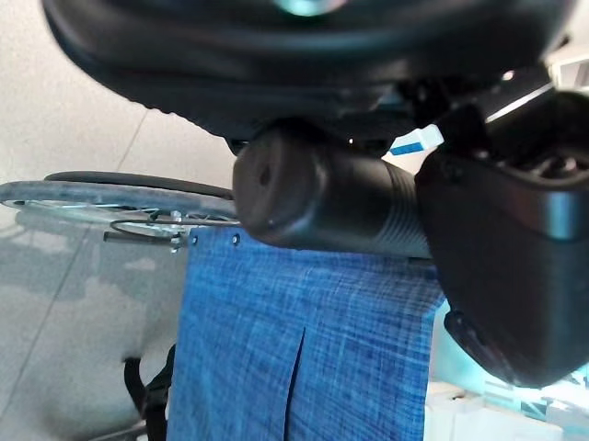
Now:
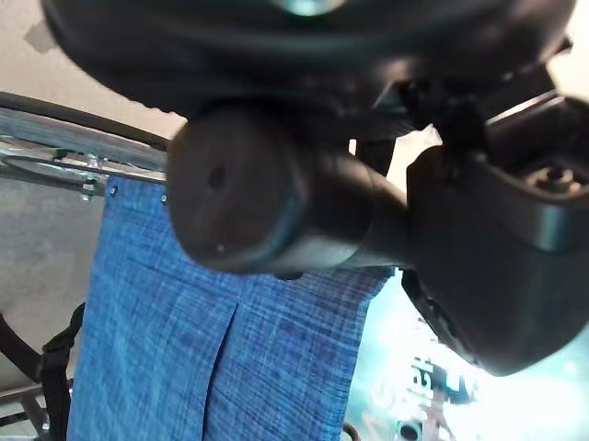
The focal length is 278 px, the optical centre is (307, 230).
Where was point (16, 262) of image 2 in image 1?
[122, 311]
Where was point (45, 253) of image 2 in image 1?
[144, 301]
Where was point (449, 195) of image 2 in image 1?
on the gripper
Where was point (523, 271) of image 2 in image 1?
on the gripper
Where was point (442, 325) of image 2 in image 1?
on the gripper
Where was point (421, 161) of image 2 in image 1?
on the gripper
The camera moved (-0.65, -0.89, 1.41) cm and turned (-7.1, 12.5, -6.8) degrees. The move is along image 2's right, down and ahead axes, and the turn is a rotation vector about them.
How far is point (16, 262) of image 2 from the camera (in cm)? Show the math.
Match in image 1: (122, 311)
Lens distortion: small
Corrected for the turn = (122, 311) rotated by (7.1, -12.5, 6.8) degrees = (16, 257)
Shift in y = 257 - 262 = -5 px, too small to triangulate
Depth by eye ≈ 51.0 cm
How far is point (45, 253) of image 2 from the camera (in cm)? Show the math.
Match in image 1: (144, 301)
Lens distortion: small
Corrected for the turn = (144, 301) rotated by (7.1, -12.5, 6.8) degrees = (47, 248)
Shift in y = 248 - 253 = -5 px, too small to triangulate
Depth by eye ≈ 54.7 cm
